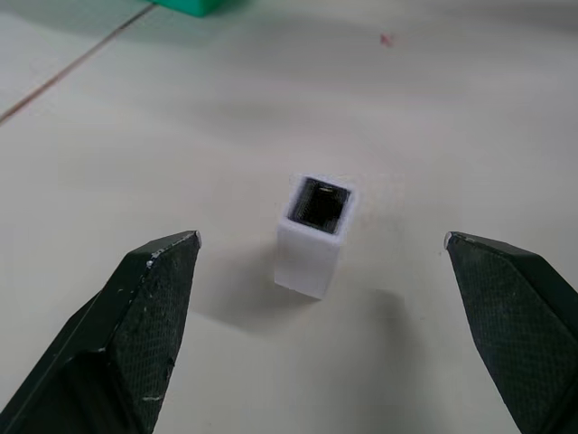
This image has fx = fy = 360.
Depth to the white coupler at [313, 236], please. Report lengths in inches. Somewhere near 3.4 inches.
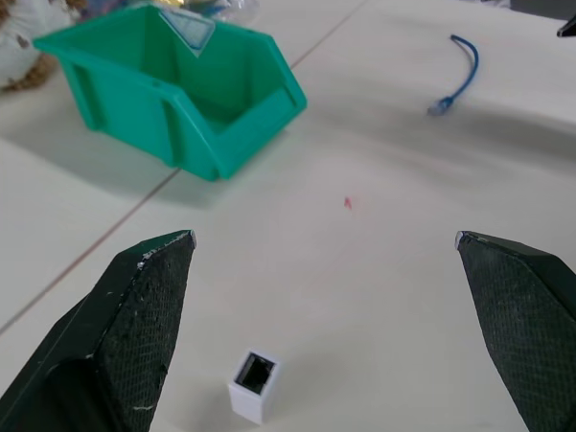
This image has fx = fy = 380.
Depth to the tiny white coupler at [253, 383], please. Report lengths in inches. Somewhere near 6.5 inches.
